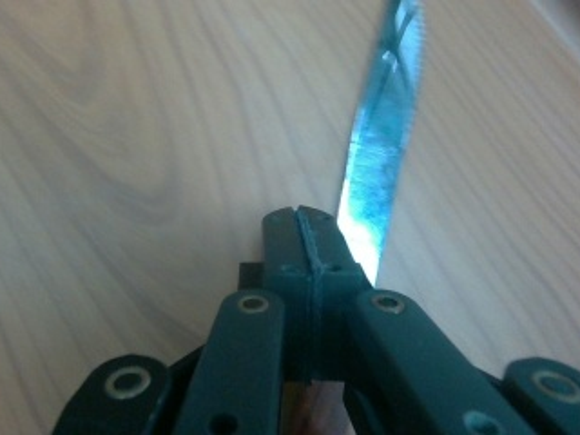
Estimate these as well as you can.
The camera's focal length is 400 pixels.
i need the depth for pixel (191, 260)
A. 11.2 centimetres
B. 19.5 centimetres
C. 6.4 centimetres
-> A
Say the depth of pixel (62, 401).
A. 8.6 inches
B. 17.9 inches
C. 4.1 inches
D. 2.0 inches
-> C
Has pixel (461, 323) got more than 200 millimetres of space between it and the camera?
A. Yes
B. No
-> B
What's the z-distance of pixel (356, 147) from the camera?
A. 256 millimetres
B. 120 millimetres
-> B
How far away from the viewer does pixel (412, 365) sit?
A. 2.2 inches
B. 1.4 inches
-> A
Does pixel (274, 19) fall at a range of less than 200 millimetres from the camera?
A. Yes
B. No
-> A
